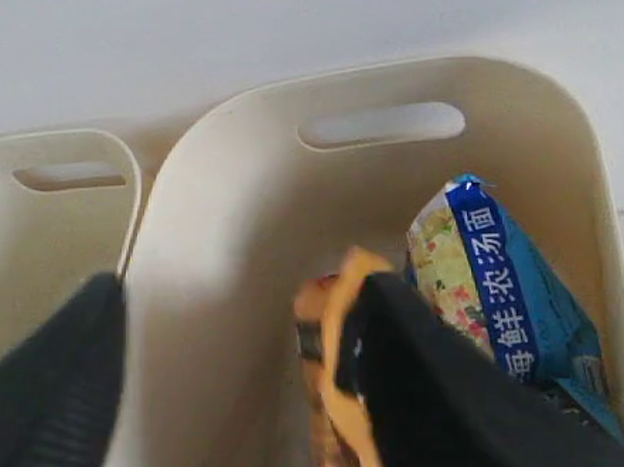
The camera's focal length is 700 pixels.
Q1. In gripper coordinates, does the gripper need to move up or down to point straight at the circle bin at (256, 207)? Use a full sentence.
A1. In the gripper's frame, pointing straight at the circle bin at (256, 207) requires the gripper to move down.

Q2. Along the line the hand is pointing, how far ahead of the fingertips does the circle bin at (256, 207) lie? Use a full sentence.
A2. Along where the gripper points, the separation between its tips and the circle bin at (256, 207) is 21.7 cm.

